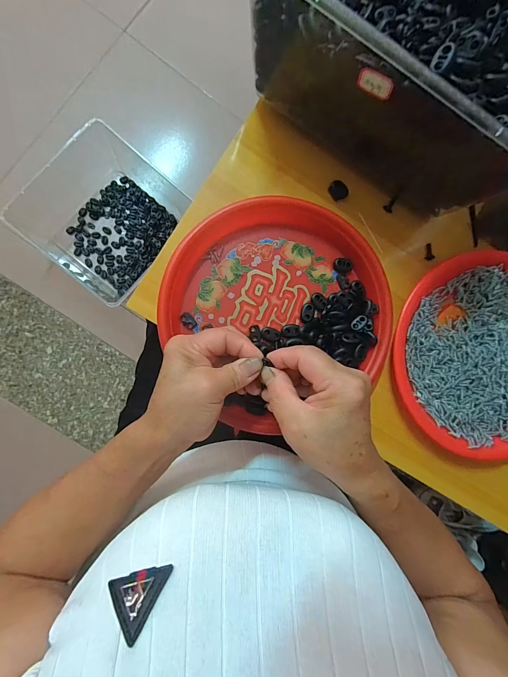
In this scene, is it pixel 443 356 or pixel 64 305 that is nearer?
pixel 443 356

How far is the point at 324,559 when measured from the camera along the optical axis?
0.654 ft

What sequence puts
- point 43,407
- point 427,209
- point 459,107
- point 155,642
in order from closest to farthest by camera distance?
point 155,642 < point 459,107 < point 427,209 < point 43,407

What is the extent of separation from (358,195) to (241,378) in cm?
26.1

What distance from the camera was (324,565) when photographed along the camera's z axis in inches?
7.75

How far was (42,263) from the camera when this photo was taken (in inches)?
30.30

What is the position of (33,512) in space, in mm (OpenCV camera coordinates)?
(-181, 143, 253)

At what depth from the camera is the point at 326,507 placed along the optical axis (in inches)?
9.22

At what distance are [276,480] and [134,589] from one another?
0.563ft

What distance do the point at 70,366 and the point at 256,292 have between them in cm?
66.8

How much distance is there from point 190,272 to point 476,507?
44.3 centimetres

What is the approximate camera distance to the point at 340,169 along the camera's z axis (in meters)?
0.358

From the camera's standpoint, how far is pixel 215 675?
0.146 m

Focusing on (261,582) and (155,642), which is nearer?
(155,642)

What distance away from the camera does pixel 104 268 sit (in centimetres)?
80.2

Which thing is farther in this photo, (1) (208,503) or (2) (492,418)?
(2) (492,418)

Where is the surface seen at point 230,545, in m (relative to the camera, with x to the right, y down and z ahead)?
(-0.015, 0.133, 0.198)

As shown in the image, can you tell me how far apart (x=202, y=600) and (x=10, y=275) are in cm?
90.0

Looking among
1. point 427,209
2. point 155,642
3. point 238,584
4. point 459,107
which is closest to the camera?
point 155,642

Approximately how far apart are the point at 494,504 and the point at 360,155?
45.9 centimetres

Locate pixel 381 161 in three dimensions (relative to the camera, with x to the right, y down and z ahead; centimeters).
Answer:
(14.6, -20.2, 35.2)

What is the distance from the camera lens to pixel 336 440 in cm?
20.7

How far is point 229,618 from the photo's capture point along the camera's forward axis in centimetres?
16.7
